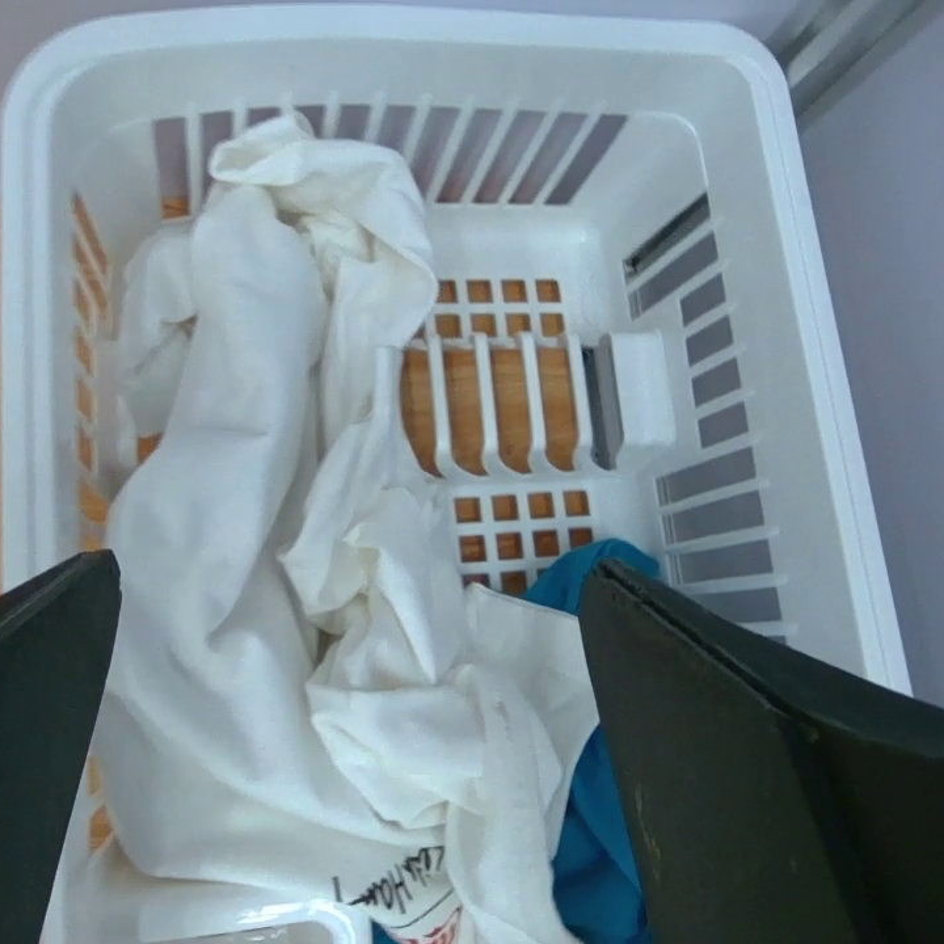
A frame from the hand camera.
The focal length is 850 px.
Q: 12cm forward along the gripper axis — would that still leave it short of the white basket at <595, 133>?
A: yep
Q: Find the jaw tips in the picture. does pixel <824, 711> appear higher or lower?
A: Pixel <824, 711> is lower in the picture.
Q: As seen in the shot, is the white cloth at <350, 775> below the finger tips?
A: Yep.
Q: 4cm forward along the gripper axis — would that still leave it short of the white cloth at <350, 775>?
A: nope
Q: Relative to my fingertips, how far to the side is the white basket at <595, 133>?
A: For the white basket at <595, 133>: 4.6in to the right.
